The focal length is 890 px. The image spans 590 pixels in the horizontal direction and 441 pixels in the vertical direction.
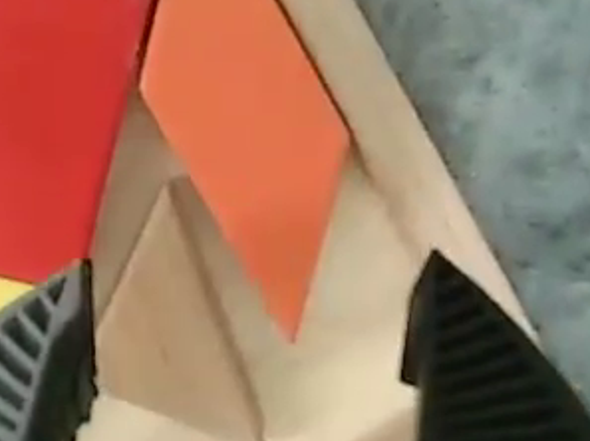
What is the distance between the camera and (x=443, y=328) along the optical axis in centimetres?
11.3

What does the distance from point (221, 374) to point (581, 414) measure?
64mm

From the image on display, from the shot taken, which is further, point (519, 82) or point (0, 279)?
point (519, 82)

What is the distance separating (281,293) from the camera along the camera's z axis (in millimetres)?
145

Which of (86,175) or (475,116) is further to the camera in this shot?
(475,116)

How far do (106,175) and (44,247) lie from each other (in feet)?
0.048

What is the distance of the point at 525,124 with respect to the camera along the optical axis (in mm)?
160

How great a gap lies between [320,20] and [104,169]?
41mm

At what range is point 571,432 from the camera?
0.097 meters

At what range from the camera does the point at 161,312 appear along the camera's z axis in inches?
5.66

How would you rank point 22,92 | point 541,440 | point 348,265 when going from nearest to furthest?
1. point 541,440
2. point 22,92
3. point 348,265

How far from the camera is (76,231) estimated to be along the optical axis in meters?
0.137

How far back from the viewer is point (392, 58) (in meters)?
0.154

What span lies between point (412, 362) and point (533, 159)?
0.204 ft

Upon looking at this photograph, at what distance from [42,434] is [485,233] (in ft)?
0.298

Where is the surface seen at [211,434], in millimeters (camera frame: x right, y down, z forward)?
(-14, 35, 150)

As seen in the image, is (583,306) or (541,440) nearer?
(541,440)

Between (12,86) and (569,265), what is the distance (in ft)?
0.327

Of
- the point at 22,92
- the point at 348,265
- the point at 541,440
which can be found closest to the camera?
the point at 541,440

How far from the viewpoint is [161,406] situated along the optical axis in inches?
5.74

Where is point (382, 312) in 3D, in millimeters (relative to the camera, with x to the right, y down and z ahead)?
(15, 16, 156)

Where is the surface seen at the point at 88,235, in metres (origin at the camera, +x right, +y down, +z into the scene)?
(-0.032, 0.002, 0.138)

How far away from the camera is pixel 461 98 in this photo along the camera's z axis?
15.7 cm
